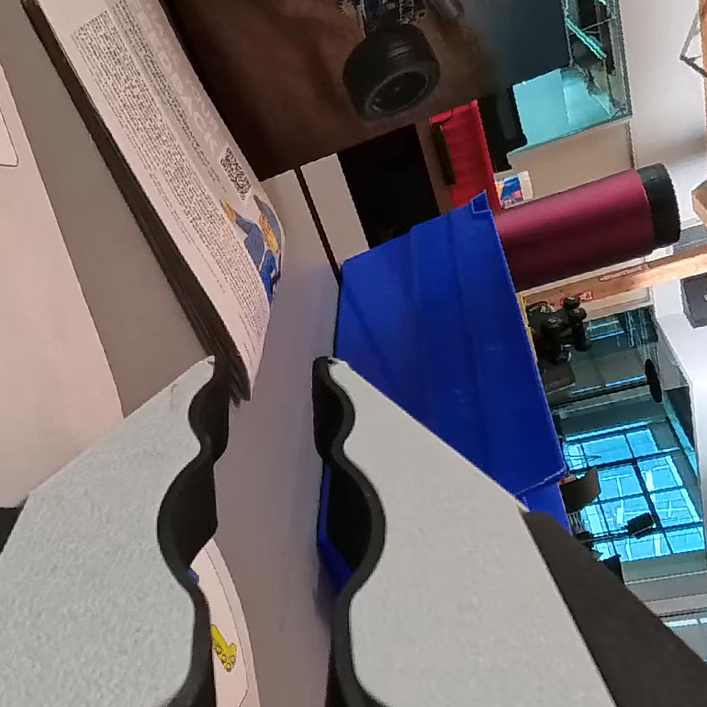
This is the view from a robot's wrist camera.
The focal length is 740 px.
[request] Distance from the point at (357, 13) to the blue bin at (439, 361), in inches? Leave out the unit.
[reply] 6.2
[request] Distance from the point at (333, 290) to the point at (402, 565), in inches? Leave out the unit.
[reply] 15.6
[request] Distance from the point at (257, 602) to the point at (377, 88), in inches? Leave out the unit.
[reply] 8.4
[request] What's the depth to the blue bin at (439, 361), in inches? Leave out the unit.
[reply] 14.7
